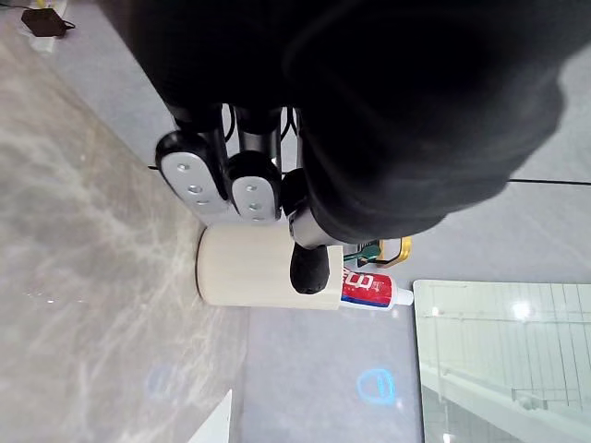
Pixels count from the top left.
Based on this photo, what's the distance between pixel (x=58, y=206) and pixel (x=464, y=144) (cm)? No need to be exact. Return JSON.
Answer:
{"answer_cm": 13}
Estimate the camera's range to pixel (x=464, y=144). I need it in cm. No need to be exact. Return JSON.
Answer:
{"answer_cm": 5}
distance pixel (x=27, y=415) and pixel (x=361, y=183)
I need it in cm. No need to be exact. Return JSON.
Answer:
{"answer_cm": 12}
